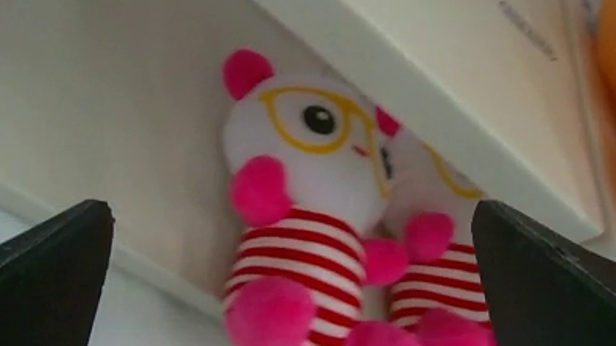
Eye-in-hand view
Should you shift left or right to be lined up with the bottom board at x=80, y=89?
left
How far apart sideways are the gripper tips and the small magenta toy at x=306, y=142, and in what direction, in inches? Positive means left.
-0.2
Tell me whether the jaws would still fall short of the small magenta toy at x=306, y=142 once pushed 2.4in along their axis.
Yes
